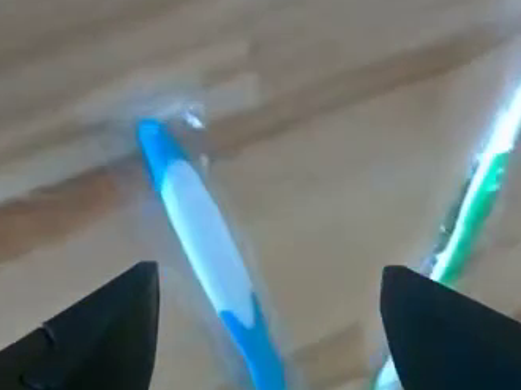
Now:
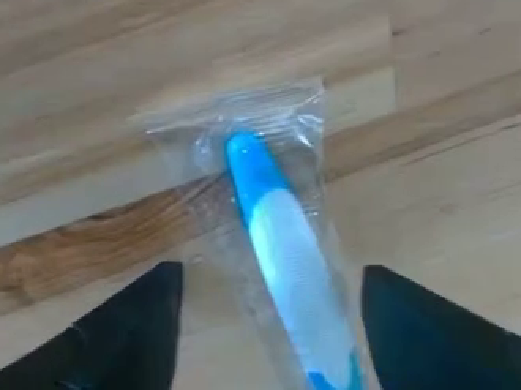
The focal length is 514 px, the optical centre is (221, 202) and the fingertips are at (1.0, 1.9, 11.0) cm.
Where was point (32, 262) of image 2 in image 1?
out of view
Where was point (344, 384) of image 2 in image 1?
[250, 321]
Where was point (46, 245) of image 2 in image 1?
[4, 214]
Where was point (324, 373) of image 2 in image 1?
[233, 311]
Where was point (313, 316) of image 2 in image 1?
[217, 263]
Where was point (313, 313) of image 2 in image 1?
[217, 261]
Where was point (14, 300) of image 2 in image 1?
out of view
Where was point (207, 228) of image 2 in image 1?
[129, 193]
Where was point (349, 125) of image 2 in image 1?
[225, 115]
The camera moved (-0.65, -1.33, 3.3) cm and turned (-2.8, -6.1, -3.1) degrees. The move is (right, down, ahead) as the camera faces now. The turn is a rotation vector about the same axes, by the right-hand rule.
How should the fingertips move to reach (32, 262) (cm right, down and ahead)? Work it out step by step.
In image 1: out of view, so can't triangulate
Depth by eye ≈ 9.4 cm
Right of the camera = (x - centre x) · depth / focal length = (32 - 221) · 9.4 / 514 = -3.5 cm
Down from the camera = (y - centre y) · depth / focal length = (262 - 202) · 9.4 / 514 = 1.1 cm
From the fingertips = (right, down, depth) - fingertips = (-3.5, 1.1, 9.4) - (1.0, 1.9, 11.0) = (-4.5, -0.8, -1.6) cm
Between the fingers? maybe
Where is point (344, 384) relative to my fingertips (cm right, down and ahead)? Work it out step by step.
In image 1: (250, 321)
Lens distortion: small
Corrected for the turn = (250, 321) rotated by (2.8, 6.1, 3.1) degrees = (299, 299)
Parallax in y = 299 - 384 = -85 px
Pixels from centre = 299 - 202 = 97 px
Depth = (focal length · move down - pixels from centre · move ahead) / parallax = (514 · (-1.33) - 97 · 3.3) / (-85) = (-683.62 - 320.1) / (-85) = -1003.72 / (-85) = 11.8 cm
Right of the camera = (x - centre x) · depth / focal length = (344 - 221) · 11.8 / 514 = 2.8 cm
Down from the camera = (y - centre y) · depth / focal length = (384 - 202) · 11.8 / 514 = 4.2 cm
From the fingertips = (right, down, depth) - fingertips = (2.8, 4.2, 11.8) - (1.0, 1.9, 11.0) = (1.8, 2.3, 0.8) cm
Between the fingers? no
